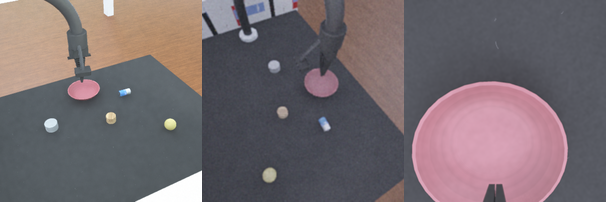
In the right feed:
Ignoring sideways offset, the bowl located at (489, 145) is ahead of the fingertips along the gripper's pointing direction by 2.8 inches.
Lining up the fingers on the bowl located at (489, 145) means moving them 0.4 inches left and 0.0 inches up.
